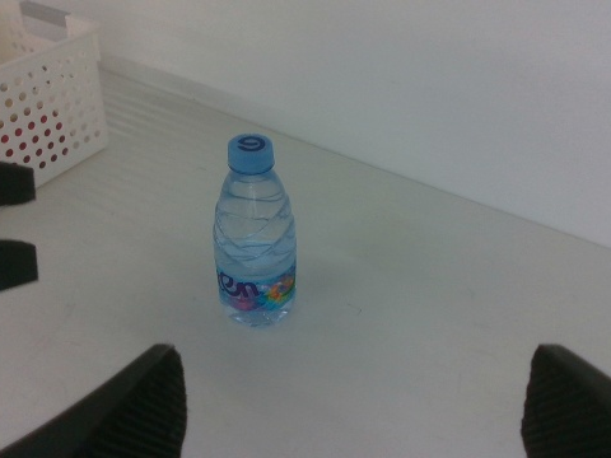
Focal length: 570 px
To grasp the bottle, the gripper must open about 6 centimeters.
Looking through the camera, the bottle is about 42 centimeters away.
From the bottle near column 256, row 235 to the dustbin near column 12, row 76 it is 31 centimeters.
